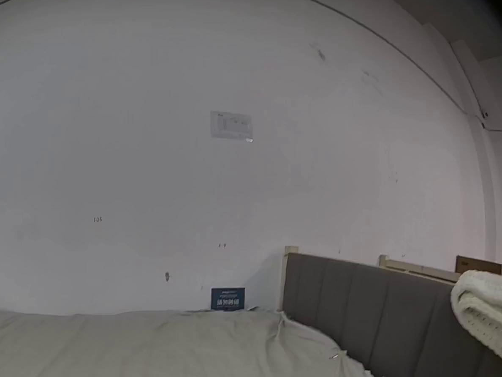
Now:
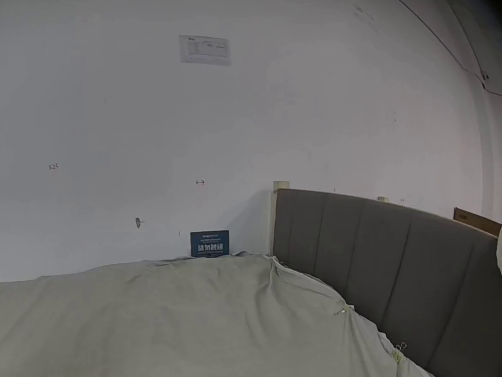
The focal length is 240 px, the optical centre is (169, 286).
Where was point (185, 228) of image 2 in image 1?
[206, 283]
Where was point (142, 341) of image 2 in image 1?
[174, 373]
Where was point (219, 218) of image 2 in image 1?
[236, 276]
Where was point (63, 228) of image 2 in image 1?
[100, 274]
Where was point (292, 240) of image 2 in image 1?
[298, 298]
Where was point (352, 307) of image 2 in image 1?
[344, 352]
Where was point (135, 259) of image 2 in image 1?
[162, 308]
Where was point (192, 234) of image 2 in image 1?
[213, 290]
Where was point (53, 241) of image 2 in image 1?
[90, 284]
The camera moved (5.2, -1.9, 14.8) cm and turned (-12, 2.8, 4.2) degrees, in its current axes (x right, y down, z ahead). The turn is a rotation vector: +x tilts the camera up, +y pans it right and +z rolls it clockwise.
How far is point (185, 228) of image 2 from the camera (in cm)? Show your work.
In image 1: (206, 283)
Lens distortion: small
Without the rotation = (206, 283) rotated by (12, -2.8, -4.2) degrees = (193, 230)
Parallax in x = 193 − 185 = 8 px, too small to triangulate
Depth by eye ≈ 101.4 cm
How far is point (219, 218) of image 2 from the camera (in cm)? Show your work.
In image 1: (236, 276)
Lens distortion: small
Without the rotation = (236, 276) rotated by (12, -2.8, -4.2) degrees = (223, 220)
Parallax in x = 223 − 219 = 4 px, too small to triangulate
Depth by eye ≈ 101.2 cm
